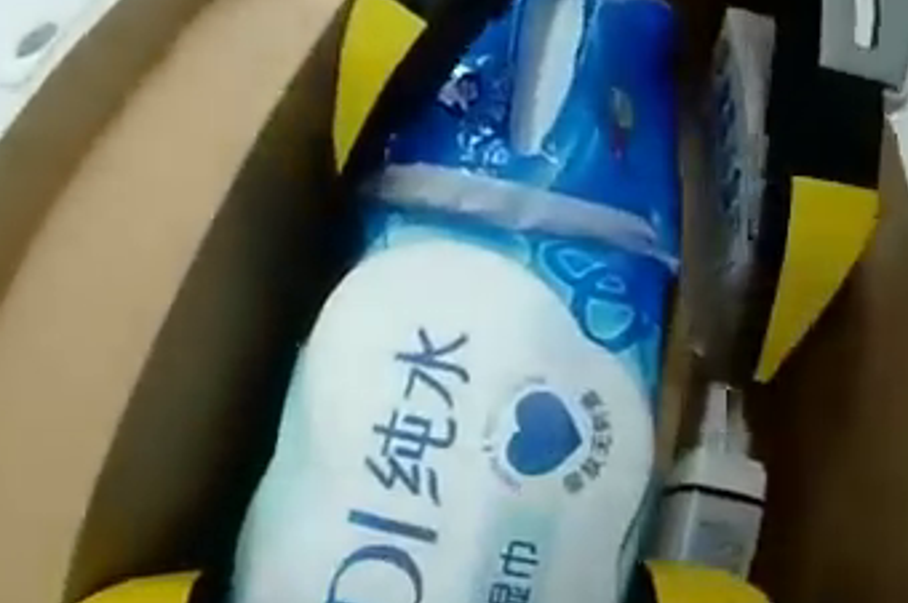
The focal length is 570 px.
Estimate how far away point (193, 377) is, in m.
0.104
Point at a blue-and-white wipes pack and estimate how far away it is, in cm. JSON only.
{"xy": [441, 534], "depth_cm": 10.1}
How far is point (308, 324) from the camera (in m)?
0.141
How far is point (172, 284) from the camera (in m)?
0.099
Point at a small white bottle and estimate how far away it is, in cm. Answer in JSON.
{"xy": [714, 492], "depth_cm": 13.1}
